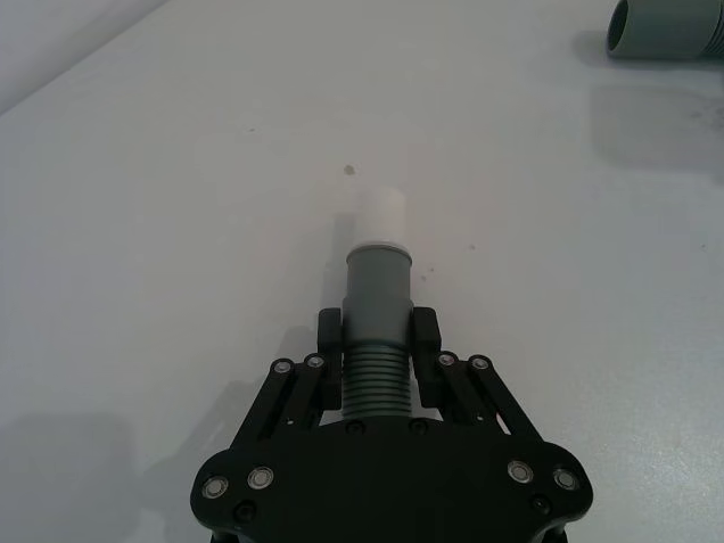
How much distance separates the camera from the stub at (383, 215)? I'd estimate 18.1 centimeters.
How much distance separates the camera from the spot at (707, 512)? I'd estimate 14.5 centimeters.
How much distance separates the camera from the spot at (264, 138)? I'd estimate 23.5 centimeters.
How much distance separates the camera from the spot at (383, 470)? I'd estimate 9.9 centimeters.
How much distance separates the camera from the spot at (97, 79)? I'd estimate 26.2 centimeters.
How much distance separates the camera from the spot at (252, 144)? I'd estimate 23.3 centimeters.
